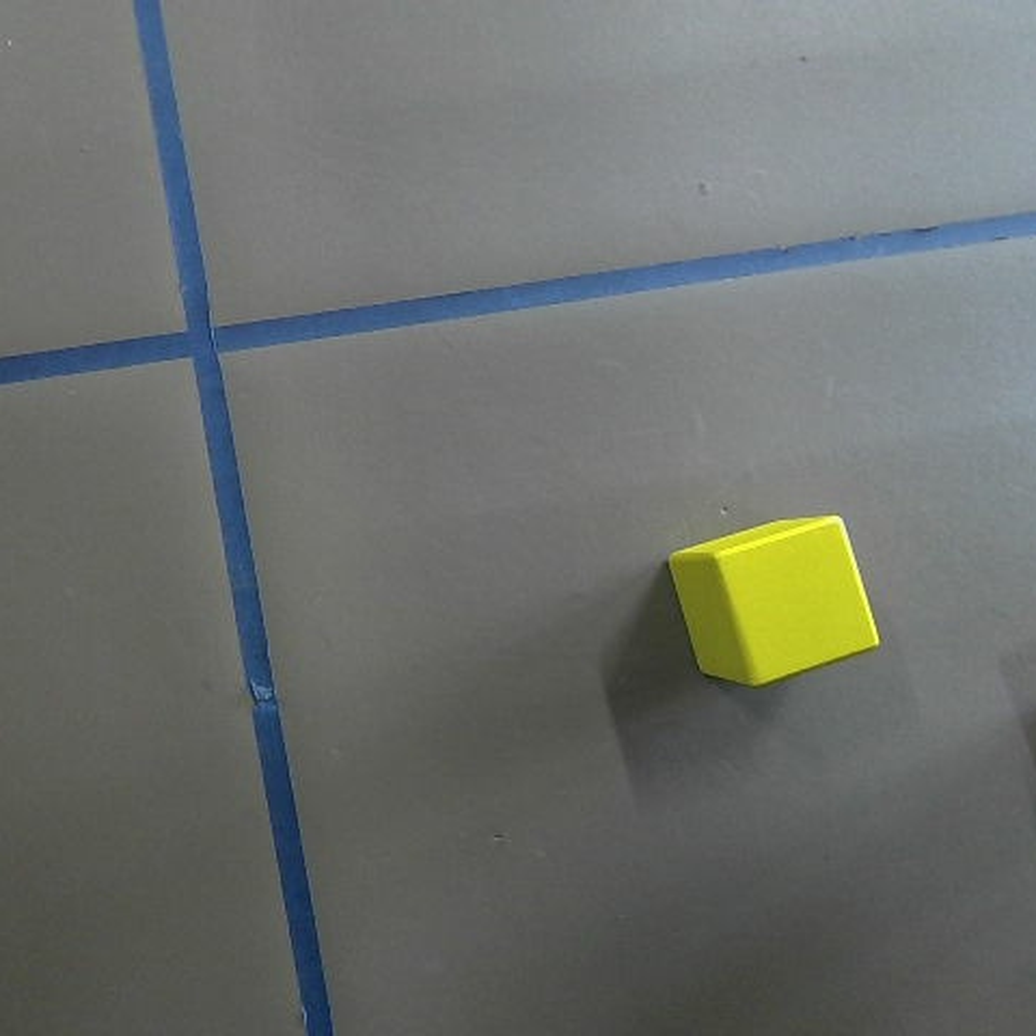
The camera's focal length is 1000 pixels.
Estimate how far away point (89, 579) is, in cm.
36.7
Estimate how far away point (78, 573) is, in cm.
36.7
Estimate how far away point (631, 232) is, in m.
0.402
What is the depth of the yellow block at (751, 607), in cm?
35.8
